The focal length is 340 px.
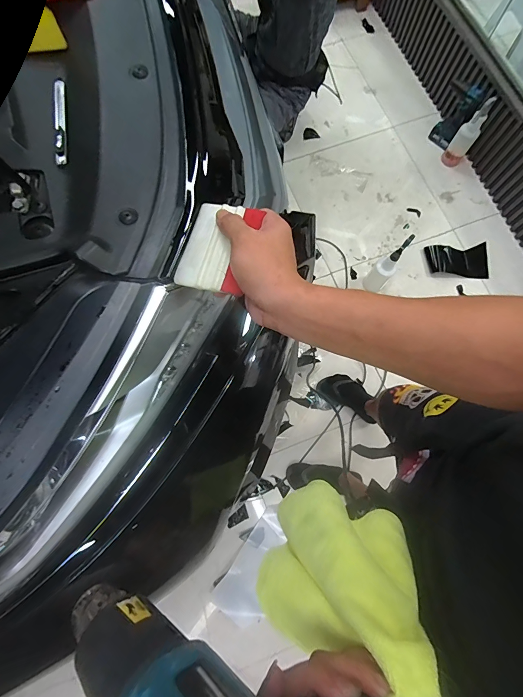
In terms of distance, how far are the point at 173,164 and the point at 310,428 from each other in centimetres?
111.3

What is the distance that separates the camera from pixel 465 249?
1513 mm

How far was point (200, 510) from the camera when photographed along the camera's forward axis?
464 millimetres

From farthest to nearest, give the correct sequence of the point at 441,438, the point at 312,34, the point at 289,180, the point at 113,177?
1. the point at 289,180
2. the point at 312,34
3. the point at 441,438
4. the point at 113,177

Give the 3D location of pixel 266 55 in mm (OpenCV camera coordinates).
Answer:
(17, -1080, 1256)

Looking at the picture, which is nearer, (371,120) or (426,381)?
(426,381)

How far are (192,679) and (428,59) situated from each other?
7.461 feet

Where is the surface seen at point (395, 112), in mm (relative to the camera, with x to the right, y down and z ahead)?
(671, -1181, 1707)

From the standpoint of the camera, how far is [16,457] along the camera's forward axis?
26.7 centimetres

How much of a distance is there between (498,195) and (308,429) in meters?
1.378

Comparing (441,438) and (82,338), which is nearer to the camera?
(82,338)

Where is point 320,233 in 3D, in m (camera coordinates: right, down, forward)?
(0.259, -0.506, 1.506)

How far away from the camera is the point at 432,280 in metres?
1.468

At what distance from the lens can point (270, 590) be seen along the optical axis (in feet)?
1.062

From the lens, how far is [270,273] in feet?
0.980

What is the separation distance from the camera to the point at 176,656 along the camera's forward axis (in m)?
0.197

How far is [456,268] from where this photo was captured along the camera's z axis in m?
1.487

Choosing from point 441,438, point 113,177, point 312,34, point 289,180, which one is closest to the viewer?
point 113,177

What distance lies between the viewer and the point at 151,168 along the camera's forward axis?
35.8cm

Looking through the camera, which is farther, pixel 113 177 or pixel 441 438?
pixel 441 438

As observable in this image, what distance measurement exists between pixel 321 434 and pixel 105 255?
3.757 feet

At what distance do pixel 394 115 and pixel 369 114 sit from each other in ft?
0.423

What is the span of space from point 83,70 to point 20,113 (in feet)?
0.310
